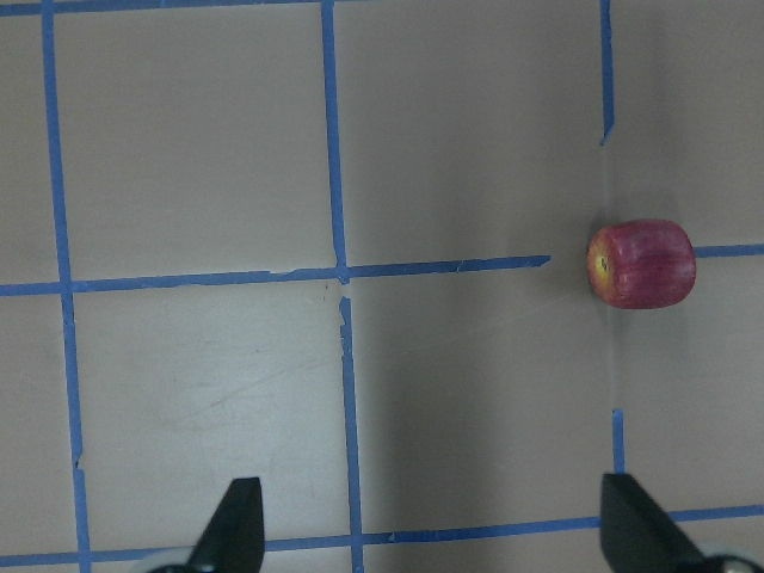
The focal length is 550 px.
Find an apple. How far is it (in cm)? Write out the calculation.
Pixel: (640, 262)
Opposite edges: (641, 220), (641, 308)
Apparent size = 308 - 220 = 88 px
True size ≈ 7.0 cm
Distance from the camera = focal length * true size / apparent size = 550 * 7.0 / 88 = 43.8 cm
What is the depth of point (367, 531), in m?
0.49
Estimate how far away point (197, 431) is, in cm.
48.6
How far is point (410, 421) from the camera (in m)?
0.49
